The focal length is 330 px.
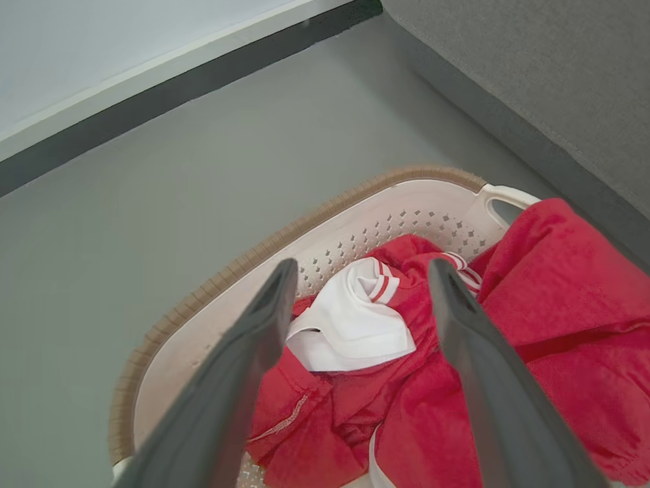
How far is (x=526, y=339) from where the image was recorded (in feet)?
0.67

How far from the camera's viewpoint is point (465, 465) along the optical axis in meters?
0.21

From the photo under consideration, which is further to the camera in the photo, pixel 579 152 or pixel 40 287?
pixel 40 287

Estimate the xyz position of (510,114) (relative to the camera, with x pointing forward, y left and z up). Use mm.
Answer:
(326, -194, 136)

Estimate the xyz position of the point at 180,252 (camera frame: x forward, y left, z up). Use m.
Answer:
(0.390, 0.164, -0.010)

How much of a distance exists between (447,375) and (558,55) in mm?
281

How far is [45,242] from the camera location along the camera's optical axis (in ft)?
1.32

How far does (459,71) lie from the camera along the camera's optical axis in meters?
0.35

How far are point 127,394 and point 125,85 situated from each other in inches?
14.96

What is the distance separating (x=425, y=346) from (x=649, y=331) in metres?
0.14

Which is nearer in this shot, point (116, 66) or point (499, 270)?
point (499, 270)

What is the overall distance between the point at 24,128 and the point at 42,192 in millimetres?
80

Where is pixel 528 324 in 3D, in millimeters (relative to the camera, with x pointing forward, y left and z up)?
(204, -138, -54)

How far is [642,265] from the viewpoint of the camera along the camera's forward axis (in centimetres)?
32.1

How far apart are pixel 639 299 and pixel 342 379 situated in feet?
0.73

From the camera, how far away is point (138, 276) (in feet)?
1.25

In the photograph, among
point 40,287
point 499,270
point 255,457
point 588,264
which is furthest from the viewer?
point 40,287

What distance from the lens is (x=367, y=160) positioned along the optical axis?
1.416ft

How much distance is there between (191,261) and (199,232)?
36 millimetres

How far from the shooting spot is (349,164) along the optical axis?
0.43 m

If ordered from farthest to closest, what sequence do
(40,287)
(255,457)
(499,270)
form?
(40,287) > (255,457) > (499,270)

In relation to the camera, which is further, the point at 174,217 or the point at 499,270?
the point at 174,217

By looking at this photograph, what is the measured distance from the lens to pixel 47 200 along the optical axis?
42.6 cm
